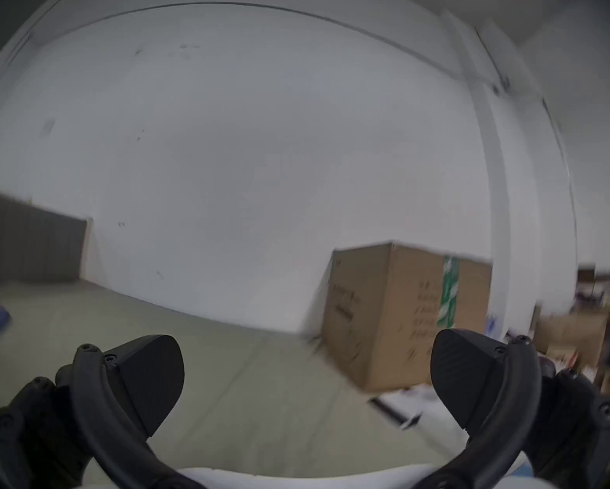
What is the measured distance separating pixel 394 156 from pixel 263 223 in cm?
97.3

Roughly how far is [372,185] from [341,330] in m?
0.872

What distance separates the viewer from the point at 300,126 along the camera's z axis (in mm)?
1256

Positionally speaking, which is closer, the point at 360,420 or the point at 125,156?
the point at 360,420

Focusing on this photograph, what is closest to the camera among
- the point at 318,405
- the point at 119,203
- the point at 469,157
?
the point at 318,405

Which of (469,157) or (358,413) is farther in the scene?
(469,157)

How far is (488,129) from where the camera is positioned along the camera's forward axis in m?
1.471

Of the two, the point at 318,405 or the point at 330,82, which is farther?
the point at 330,82

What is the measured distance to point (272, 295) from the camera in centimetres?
115.5

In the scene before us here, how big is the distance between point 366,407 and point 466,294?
517mm

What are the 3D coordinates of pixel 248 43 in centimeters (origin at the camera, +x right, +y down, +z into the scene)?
(-46.6, -160.7, 126.0)

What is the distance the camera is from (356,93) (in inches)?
52.98

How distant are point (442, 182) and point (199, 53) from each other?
7.095 feet

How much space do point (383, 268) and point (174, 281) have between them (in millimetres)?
1046

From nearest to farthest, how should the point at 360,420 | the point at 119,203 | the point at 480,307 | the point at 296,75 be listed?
the point at 360,420 → the point at 480,307 → the point at 119,203 → the point at 296,75

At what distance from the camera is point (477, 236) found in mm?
1428

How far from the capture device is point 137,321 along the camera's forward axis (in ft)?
2.384

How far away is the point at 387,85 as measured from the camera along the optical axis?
140.0cm

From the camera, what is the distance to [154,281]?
1050 millimetres

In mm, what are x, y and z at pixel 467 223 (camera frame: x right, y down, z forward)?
(1258, -140, 1413)

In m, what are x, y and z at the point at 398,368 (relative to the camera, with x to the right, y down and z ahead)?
(0.297, 0.400, 0.602)

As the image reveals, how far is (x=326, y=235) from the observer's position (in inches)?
48.27

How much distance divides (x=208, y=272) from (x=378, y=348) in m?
0.904
